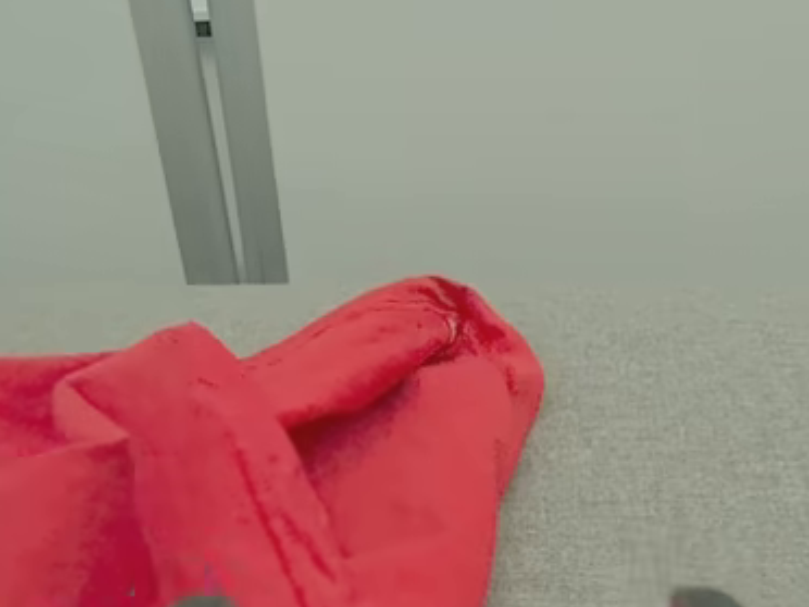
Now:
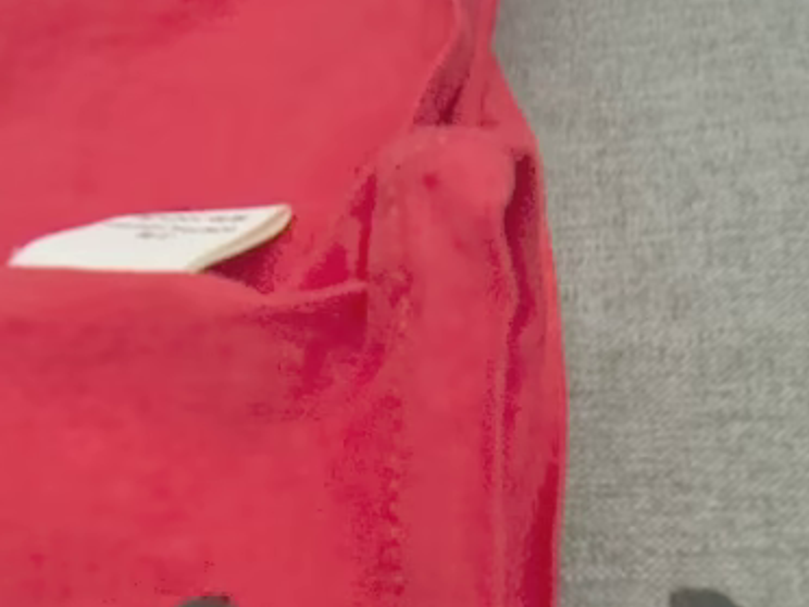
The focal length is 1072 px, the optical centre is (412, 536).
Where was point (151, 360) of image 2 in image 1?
out of view
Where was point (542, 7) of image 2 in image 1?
[527, 503]
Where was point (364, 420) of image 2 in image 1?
out of view
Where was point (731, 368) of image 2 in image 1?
out of view
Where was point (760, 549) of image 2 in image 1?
out of view
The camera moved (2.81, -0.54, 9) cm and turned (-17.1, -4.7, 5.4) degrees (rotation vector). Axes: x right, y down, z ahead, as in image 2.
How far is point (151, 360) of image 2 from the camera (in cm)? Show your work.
In image 1: out of view, so can't triangulate
Estimated depth ≈ 13.5 cm
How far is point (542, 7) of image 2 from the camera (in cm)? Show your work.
In image 1: (527, 503)
Lens distortion: small
With the camera's turn undone = (527, 503) rotated by (17.1, 4.7, -5.4) degrees = (607, 151)
Parallax in y = 151 - 7 = 144 px
Pixels from centre = 151 - 536 = -385 px
Depth = (focal length * move down - pixels from centre * move ahead) / parallax = (1072 * (-0.54) - (-385) * 9) / 144 = (-578.88 - (-3465)) / 144 = 2886.12 / 144 = 20.0 cm
